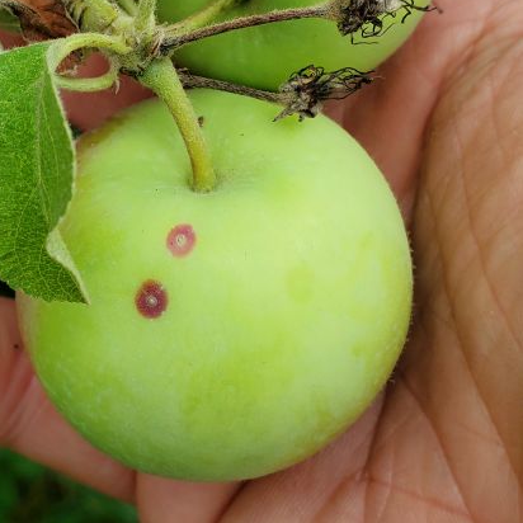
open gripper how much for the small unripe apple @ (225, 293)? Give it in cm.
4.4 centimetres
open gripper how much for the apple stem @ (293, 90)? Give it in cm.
0.5 centimetres
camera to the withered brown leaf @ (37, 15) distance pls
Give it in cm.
17.9 centimetres
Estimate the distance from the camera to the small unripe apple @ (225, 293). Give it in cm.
15.8 centimetres
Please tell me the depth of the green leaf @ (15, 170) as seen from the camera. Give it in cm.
15.4 centimetres
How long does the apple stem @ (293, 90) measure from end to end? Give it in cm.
2.1 centimetres
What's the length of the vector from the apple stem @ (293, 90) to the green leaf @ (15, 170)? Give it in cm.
3.4 centimetres
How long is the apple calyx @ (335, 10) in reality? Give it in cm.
3.0 centimetres
